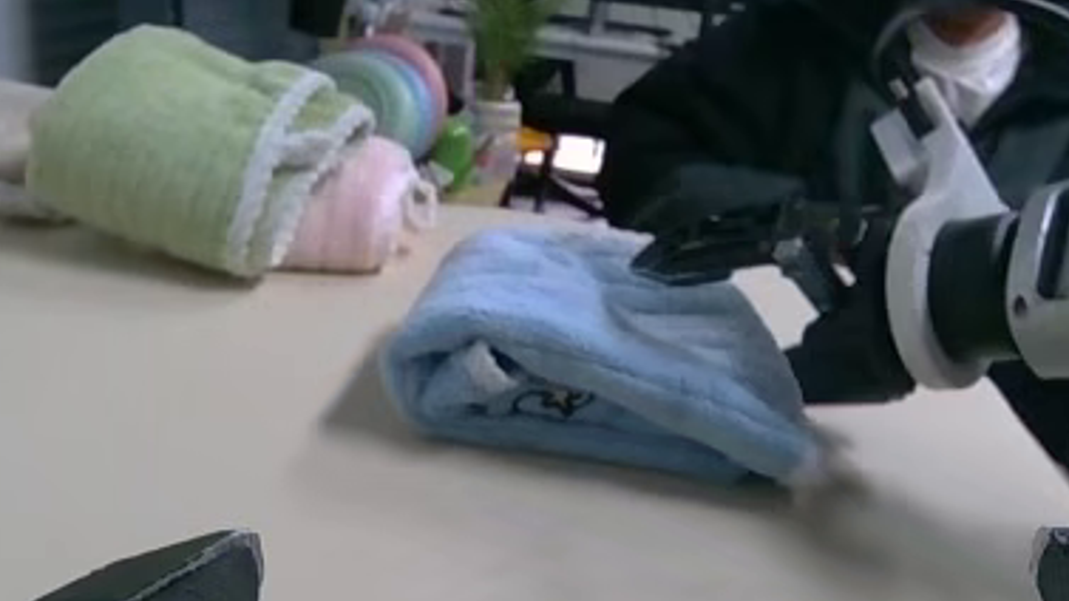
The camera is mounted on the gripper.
[request] Is the towel at [540, 347] more than 30 cm in width? (yes/no)
[reply] No.
[request] Please report the distance between the lens and the cloth at [378, 197].
[reply] 57.0 cm.
[request] How far back from the lens is the towel at [540, 347]?
[reply] 37.3 cm.
